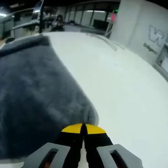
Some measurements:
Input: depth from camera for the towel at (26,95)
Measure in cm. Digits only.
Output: 12.8
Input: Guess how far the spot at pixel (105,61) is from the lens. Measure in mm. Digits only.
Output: 323
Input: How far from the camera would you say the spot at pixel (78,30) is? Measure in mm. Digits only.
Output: 1950
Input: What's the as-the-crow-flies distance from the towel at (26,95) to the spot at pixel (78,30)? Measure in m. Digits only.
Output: 2.398
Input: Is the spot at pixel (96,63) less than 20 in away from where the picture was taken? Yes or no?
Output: Yes
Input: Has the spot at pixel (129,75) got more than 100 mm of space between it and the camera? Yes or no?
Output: Yes
